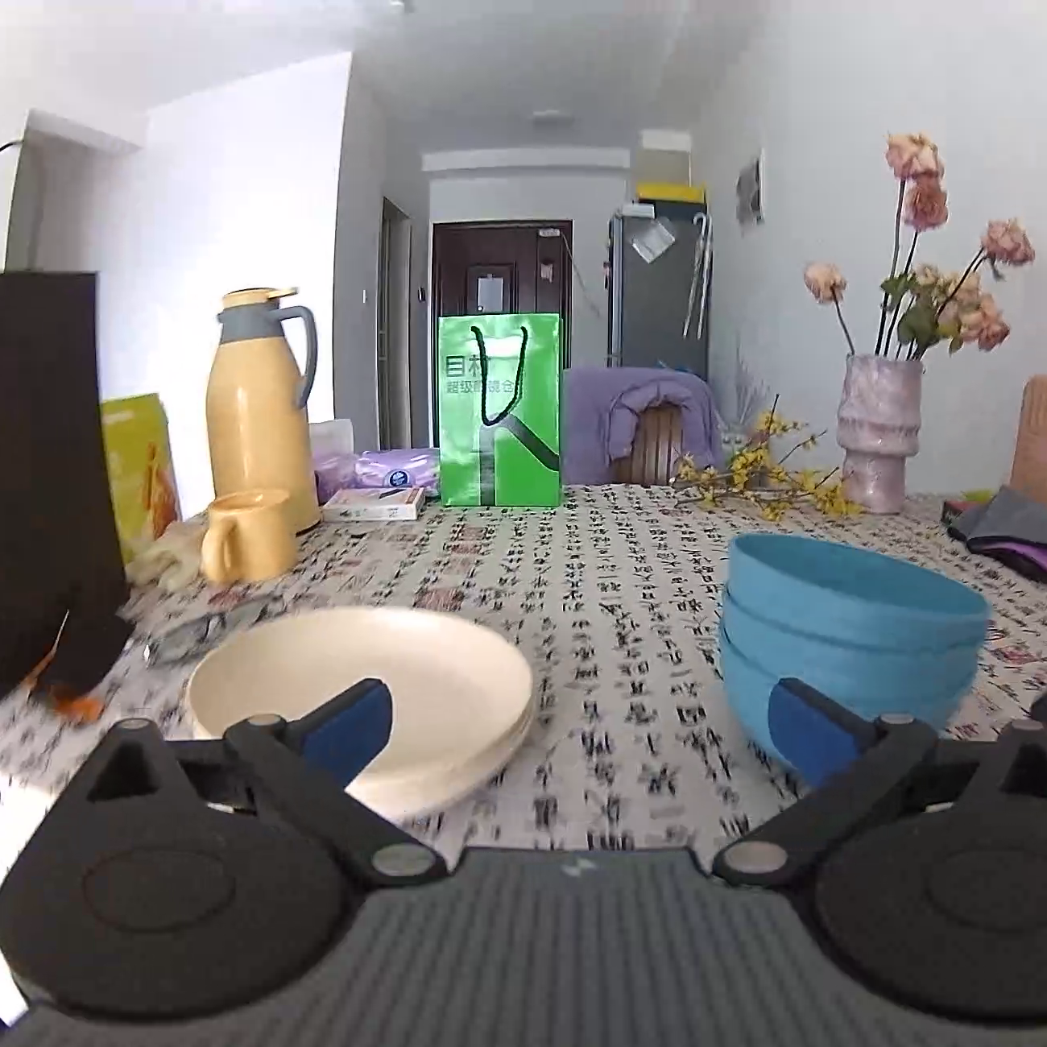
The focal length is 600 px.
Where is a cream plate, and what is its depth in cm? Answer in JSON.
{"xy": [457, 681], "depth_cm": 36.8}
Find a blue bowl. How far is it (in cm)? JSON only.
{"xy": [873, 681], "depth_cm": 22.9}
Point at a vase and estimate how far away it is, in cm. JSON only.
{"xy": [877, 430], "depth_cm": 80.7}
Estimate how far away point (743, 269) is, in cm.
254.7
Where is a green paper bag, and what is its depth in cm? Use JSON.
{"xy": [502, 362], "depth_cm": 79.8}
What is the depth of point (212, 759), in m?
0.08
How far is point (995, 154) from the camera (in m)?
0.79
